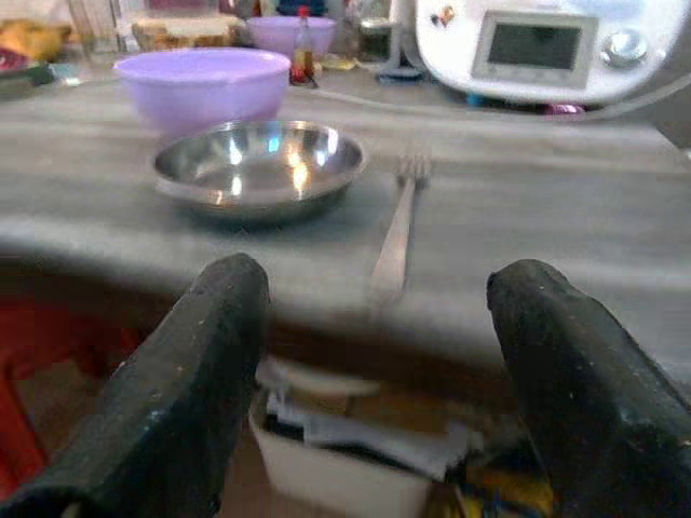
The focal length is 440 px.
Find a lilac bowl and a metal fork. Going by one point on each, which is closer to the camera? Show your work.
Lilac bowl: pixel (188, 91), depth ≈ 30.6 cm
Metal fork: pixel (387, 280), depth ≈ 20.9 cm
Compare the depths: 20.9 < 30.6
Closer to the camera: metal fork
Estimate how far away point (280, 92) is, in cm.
34.4
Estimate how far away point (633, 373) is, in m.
0.060
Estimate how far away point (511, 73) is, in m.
0.491
